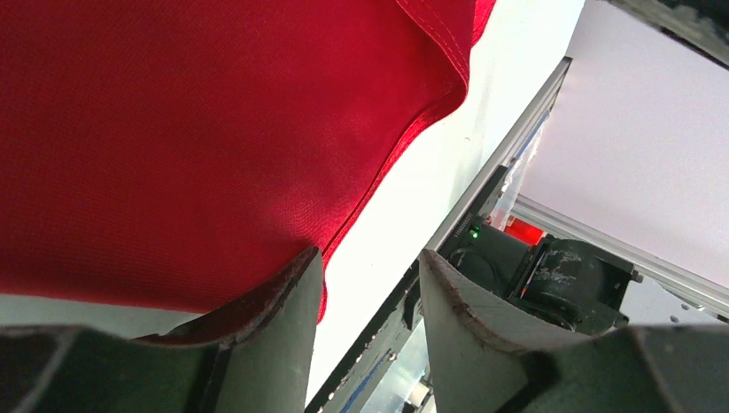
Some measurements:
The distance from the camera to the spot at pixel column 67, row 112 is 63 millimeters.
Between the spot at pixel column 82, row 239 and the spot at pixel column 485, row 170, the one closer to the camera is the spot at pixel column 82, row 239.
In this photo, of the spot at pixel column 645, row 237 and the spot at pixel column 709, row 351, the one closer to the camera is the spot at pixel column 709, row 351.
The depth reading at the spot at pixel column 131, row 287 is 88 millimeters.
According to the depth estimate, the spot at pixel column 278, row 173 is 113 millimeters from the camera.
